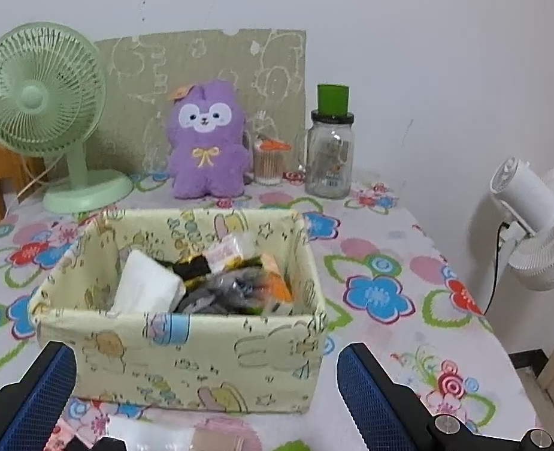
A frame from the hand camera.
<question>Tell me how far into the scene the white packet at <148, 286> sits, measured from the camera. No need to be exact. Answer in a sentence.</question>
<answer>In camera coordinates, the white packet at <148, 286> has a depth of 10in.</answer>
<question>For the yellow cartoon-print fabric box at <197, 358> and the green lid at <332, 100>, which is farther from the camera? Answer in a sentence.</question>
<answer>Comparing the green lid at <332, 100> and the yellow cartoon-print fabric box at <197, 358>, the more distant object is the green lid.</answer>
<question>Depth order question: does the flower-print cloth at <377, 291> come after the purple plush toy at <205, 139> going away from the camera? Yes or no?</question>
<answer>no</answer>
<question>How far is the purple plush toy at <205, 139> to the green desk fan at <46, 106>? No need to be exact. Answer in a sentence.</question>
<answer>From the purple plush toy at <205, 139> to the green desk fan at <46, 106> it is 10in.</answer>
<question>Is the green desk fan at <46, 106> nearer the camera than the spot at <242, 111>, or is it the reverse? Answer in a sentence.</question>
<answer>For the green desk fan at <46, 106> versus the spot at <242, 111>, closer to the camera is the green desk fan at <46, 106>.</answer>
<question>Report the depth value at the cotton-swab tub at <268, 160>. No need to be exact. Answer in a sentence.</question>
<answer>The z-distance from the camera to the cotton-swab tub at <268, 160> is 25in.</answer>
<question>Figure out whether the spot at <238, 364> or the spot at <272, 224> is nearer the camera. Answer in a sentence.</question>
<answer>Looking at the spot at <272, 224> and the spot at <238, 364>, the camera sits closer to the spot at <238, 364>.</answer>
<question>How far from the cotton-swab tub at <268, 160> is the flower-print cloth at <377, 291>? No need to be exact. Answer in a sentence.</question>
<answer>The flower-print cloth at <377, 291> and the cotton-swab tub at <268, 160> are 13in apart.</answer>
